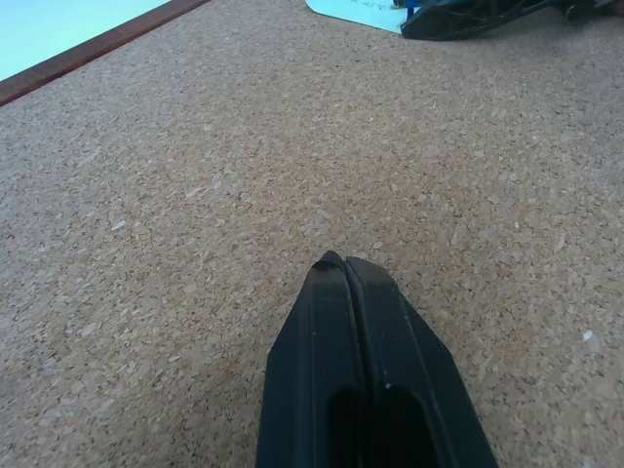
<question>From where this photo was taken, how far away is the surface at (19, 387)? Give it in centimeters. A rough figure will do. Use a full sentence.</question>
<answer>The surface at (19, 387) has a depth from the camera of 9 centimeters.</answer>
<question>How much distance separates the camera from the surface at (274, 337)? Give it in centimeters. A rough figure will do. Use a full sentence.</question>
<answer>The distance between the lens and the surface at (274, 337) is 10 centimeters.</answer>
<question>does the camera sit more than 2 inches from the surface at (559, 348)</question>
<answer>yep</answer>
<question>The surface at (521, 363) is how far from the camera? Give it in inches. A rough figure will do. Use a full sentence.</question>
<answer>Relative to the camera, the surface at (521, 363) sits at a depth of 4 inches.</answer>
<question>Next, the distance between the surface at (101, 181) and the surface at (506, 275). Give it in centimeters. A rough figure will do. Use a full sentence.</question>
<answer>The direct distance between the surface at (101, 181) and the surface at (506, 275) works out to 14 centimeters.</answer>
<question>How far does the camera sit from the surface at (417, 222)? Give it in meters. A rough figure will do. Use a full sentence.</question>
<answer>The distance from the camera to the surface at (417, 222) is 0.12 meters.</answer>
